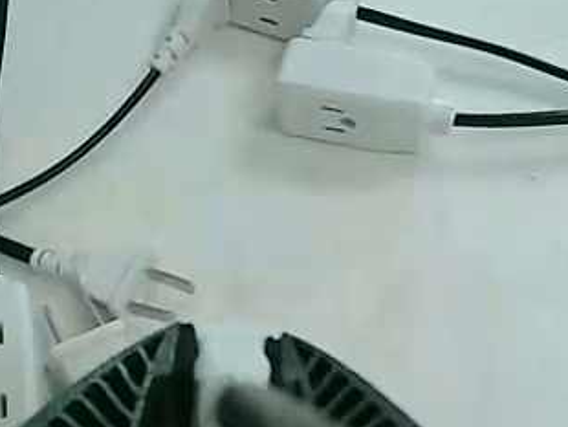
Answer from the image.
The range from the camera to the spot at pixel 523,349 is 23.6 cm.
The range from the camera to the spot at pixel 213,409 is 11.8 cm.
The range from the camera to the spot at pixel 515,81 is 29.1 cm.
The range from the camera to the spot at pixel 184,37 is 30.6 cm.
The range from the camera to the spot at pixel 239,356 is 12.2 cm.
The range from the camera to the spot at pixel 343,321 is 24.5 cm.
